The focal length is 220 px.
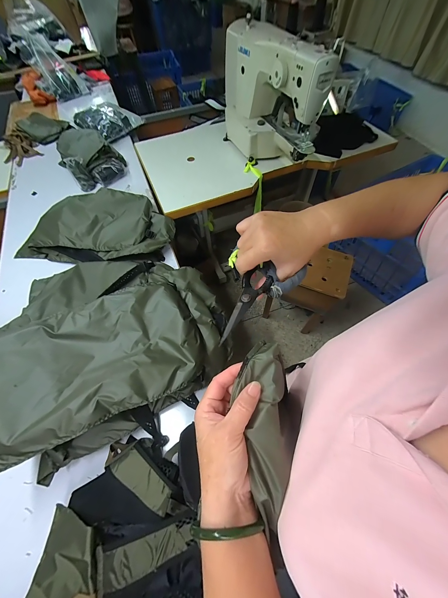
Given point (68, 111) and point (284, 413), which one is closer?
point (284, 413)

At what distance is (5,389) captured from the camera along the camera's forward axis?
16.79 inches

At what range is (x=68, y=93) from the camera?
140.9 centimetres

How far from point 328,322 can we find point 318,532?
137.4 centimetres

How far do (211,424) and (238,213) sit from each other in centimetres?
145.5

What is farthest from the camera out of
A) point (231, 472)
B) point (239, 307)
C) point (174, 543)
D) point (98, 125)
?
point (98, 125)

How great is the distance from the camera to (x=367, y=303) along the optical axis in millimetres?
1408

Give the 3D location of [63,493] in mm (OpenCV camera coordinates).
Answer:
(-346, 420, 475)

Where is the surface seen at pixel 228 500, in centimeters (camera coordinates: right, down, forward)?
(0.5, 18.8, 20.6)

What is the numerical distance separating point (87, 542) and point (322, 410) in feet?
1.65

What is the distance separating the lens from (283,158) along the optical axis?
102.8cm

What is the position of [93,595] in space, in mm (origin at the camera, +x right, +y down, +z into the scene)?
(-225, 509, 380)

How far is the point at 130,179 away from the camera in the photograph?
40.53 inches

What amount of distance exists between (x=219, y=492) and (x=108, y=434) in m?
0.41

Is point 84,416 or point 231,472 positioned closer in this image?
point 231,472

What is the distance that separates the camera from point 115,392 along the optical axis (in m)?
0.46

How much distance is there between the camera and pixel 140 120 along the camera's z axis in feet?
3.93

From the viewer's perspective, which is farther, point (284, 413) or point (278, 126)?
point (278, 126)

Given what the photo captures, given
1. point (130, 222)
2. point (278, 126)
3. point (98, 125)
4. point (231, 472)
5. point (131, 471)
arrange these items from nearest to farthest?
point (231, 472) < point (131, 471) < point (130, 222) < point (278, 126) < point (98, 125)

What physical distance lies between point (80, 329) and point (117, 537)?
1.320ft

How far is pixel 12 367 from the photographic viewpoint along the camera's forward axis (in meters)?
0.44

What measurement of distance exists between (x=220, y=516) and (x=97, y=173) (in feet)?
3.92

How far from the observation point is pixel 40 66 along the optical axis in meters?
1.34
